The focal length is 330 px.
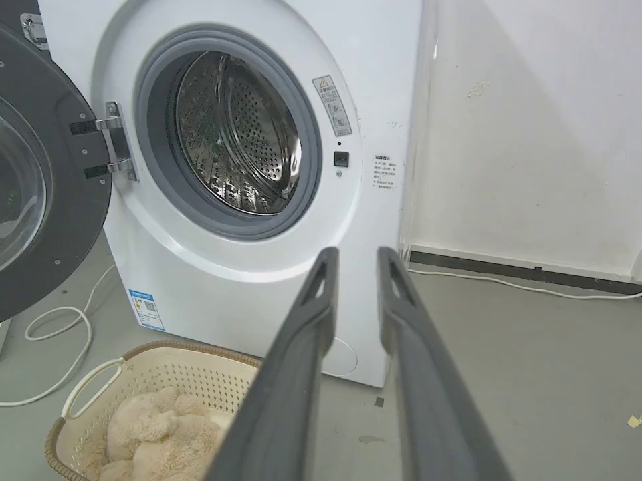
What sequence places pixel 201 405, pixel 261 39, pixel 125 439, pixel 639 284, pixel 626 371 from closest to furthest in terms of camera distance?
pixel 261 39 < pixel 125 439 < pixel 201 405 < pixel 626 371 < pixel 639 284

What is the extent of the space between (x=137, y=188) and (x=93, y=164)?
88 mm

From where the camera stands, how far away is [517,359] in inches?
29.02

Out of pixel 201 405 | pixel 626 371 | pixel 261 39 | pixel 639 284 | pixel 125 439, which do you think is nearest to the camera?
pixel 261 39

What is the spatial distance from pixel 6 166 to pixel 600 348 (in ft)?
3.951

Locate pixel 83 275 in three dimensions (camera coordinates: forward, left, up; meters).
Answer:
(1.122, 0.769, -0.114)

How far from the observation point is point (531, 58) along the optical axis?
2.424 ft

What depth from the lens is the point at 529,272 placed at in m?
0.978

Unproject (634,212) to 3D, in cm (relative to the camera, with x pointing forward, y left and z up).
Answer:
(80.2, -85.0, 7.5)

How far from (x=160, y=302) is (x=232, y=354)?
0.920 feet

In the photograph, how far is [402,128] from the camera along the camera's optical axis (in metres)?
0.415

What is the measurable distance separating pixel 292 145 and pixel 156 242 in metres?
0.412

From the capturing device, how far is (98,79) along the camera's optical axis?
56.6cm

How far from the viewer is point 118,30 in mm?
517

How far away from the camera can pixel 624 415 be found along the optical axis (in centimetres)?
59.0

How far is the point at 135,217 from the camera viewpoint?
0.669 metres

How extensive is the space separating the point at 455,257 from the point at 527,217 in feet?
0.799

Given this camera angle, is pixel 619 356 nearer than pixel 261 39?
No

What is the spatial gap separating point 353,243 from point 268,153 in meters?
0.511

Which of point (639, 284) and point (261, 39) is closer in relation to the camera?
point (261, 39)

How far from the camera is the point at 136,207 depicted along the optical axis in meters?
0.669

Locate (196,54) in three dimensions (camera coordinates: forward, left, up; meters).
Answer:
(0.521, 0.194, 0.290)

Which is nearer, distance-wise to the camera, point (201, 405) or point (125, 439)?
point (125, 439)
